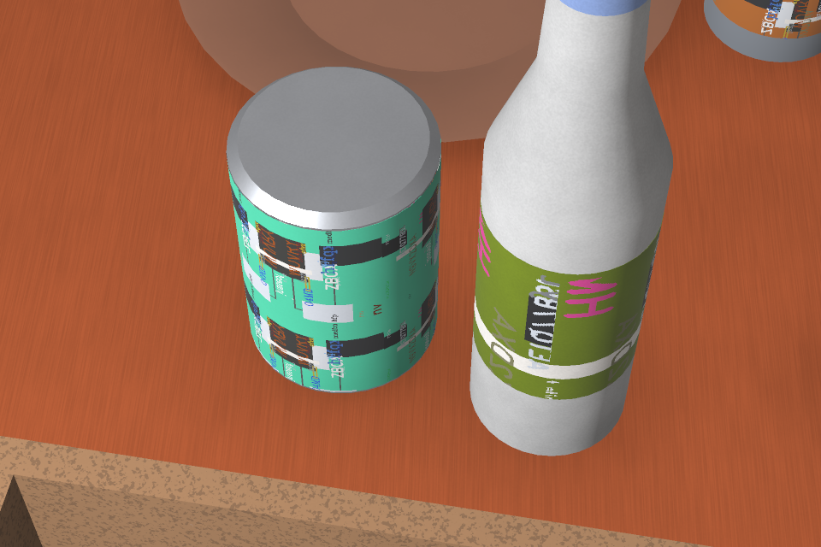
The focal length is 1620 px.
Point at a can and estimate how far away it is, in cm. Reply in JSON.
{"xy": [338, 226], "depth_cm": 53.4}
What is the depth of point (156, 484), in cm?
46.2
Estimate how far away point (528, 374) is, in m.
0.56
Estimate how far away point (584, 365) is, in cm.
55.6
